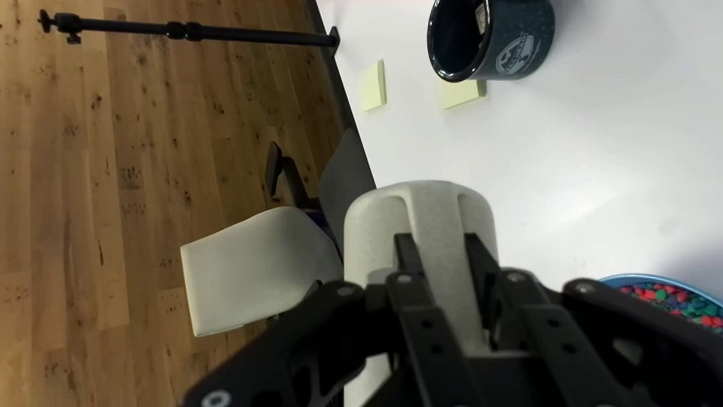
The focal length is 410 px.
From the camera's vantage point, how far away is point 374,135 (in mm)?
794

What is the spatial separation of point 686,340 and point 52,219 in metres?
2.439

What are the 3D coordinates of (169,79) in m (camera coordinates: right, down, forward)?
(-1.182, -0.770, 2.508)

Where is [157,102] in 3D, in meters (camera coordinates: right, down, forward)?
(-1.211, -0.612, 2.423)

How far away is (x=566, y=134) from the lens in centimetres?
42.6

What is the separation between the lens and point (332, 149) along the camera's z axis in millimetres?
2821

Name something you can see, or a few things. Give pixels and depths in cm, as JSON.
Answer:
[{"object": "white cup", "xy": [366, 226], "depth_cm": 17.1}]

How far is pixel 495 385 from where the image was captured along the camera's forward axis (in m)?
0.087

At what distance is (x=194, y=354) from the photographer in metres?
1.967

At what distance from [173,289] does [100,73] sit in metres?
1.351

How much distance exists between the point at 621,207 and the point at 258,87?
8.751ft

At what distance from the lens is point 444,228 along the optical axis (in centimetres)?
15.6

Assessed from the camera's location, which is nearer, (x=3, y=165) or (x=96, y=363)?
(x=96, y=363)

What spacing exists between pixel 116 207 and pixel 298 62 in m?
1.617

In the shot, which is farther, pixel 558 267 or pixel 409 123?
pixel 409 123

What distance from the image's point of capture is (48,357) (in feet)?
5.718

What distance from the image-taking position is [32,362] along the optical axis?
1716 millimetres

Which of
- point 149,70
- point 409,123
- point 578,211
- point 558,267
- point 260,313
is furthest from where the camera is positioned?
point 149,70
